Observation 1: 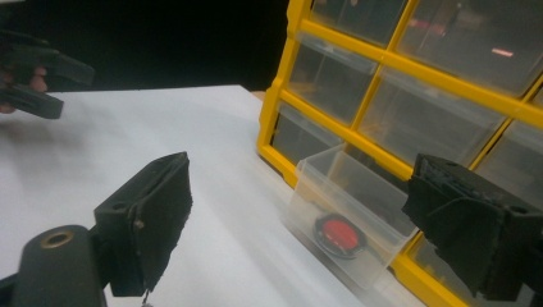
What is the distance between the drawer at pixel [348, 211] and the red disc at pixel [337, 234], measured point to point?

3.5 centimeters

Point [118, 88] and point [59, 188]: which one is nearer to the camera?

point [59, 188]

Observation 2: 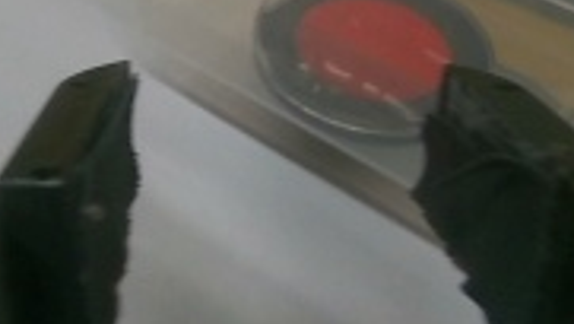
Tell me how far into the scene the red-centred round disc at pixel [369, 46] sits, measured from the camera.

14.2 centimeters

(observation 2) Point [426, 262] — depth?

17.9 centimeters

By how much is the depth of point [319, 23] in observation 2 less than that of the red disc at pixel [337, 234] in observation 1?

12.2 centimeters

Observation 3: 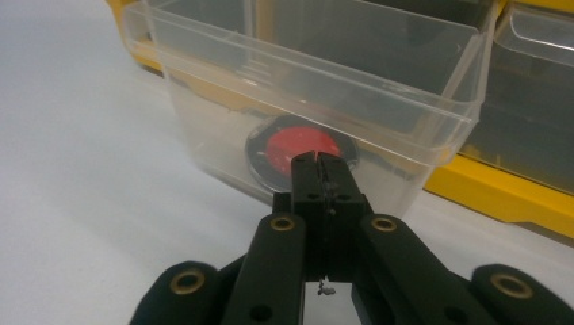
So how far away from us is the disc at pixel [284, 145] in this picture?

11.5 centimeters

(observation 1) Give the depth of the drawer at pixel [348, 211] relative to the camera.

24.4 centimeters

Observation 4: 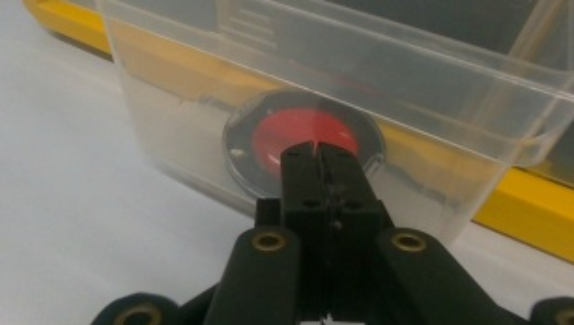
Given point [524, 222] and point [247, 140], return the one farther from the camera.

point [524, 222]

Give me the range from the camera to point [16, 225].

16.0 centimeters

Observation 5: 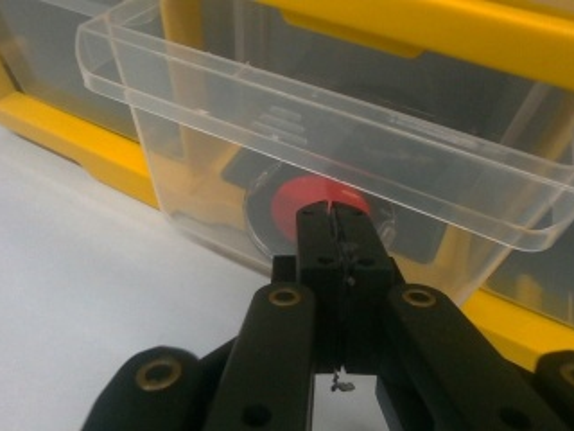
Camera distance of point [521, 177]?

8.2 centimeters

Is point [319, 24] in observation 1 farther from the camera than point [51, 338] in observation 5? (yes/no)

yes

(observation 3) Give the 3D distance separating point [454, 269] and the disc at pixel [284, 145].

11.3 centimeters

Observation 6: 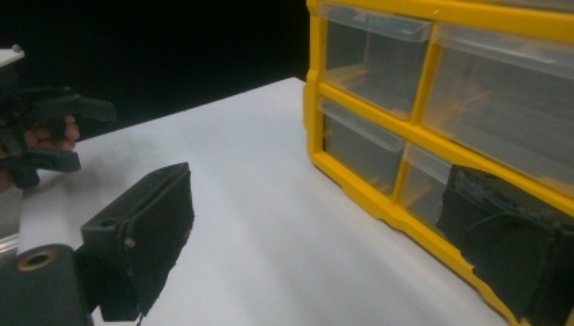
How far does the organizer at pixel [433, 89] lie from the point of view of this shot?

22.5 centimeters

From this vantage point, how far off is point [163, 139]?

47.7 centimeters

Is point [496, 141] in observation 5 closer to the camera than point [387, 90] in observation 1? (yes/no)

yes

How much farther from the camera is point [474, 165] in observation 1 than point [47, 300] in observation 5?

8.7 centimeters

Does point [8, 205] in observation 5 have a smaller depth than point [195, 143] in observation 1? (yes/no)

yes

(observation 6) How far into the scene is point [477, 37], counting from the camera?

18.0 centimeters

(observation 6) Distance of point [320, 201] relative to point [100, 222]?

30.2 centimeters

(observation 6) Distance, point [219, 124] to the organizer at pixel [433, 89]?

36.0 centimeters

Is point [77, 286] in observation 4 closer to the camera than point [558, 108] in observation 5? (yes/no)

no

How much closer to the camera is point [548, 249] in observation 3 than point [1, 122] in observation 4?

3.4 centimeters

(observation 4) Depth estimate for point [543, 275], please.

16.3 centimeters

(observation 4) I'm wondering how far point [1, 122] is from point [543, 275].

25.4 centimeters

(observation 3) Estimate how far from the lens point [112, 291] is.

13.6 centimeters

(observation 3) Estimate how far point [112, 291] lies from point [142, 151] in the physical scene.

9.4 centimeters

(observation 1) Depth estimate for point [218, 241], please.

30.1 centimeters

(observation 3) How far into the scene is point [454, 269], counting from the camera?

15.2 centimeters

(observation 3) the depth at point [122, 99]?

23.7 centimeters

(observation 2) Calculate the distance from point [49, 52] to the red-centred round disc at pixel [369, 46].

11.4 centimeters

